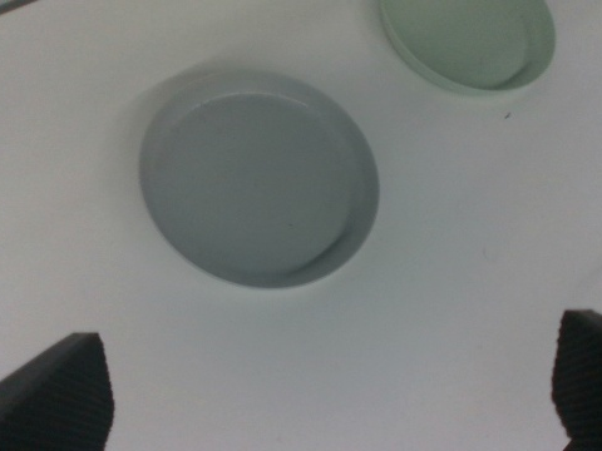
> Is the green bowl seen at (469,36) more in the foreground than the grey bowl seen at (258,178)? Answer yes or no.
no
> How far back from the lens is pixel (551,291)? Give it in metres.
0.474 m
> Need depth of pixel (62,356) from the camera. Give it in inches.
4.1 in
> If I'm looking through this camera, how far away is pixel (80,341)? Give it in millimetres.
110 mm
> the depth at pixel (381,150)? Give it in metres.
0.495 m
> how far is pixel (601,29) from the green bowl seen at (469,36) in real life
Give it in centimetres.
16.3 cm
